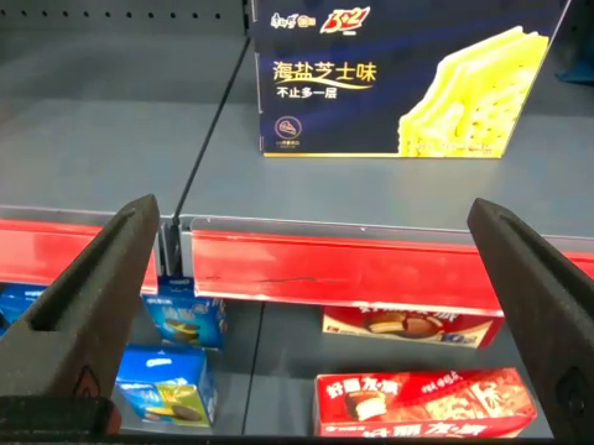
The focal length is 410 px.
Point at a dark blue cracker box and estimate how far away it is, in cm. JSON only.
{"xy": [397, 76], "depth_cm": 23.7}
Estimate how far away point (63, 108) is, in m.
0.330
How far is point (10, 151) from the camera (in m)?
0.286
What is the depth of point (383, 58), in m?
0.230
